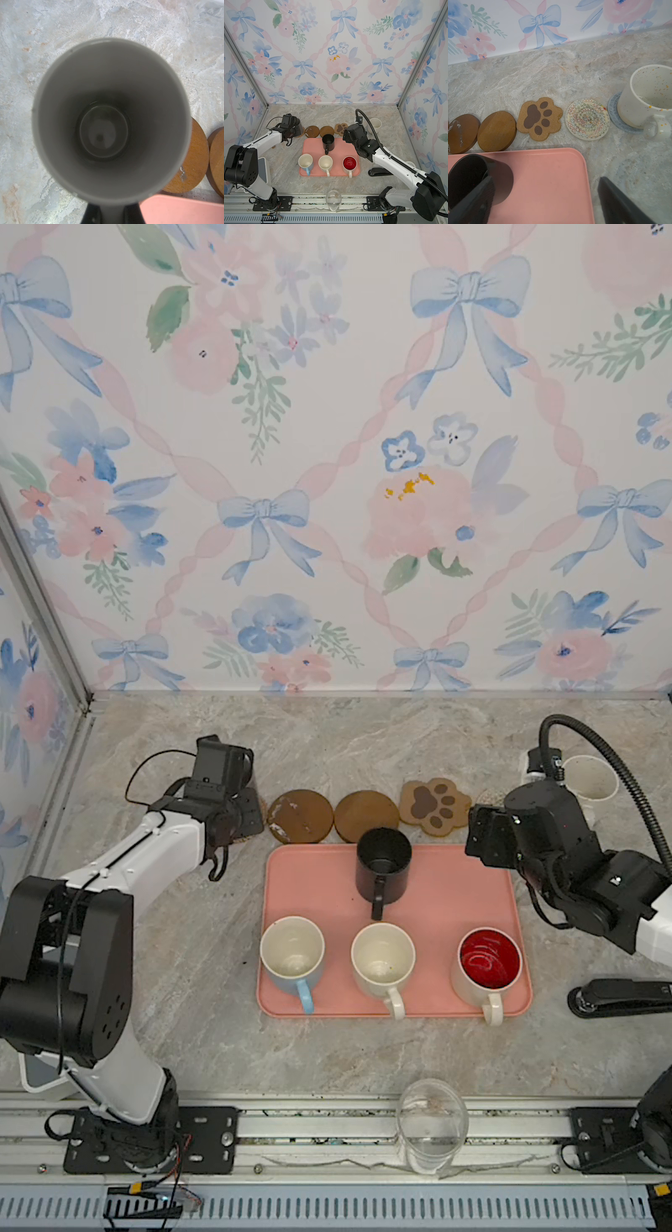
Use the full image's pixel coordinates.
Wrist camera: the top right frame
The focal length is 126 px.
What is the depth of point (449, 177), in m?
0.21
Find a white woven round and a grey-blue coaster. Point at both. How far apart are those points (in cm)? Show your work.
White woven round: pixel (587, 118), depth ~ 30.7 cm
Grey-blue coaster: pixel (614, 108), depth ~ 30.6 cm
Offset across the image ~ 6.9 cm
Depth offset = 30.7 - 30.6 = 0.1 cm
Total distance = sqrt(offset across the image**2 + depth offset**2) = sqrt(6.9**2 + 0.1**2) = 6.9 cm
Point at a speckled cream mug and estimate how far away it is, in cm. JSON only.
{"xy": [654, 99], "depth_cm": 27.6}
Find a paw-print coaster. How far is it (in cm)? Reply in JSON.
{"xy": [539, 118], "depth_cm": 33.2}
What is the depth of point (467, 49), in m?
0.50
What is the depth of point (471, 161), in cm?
23.5
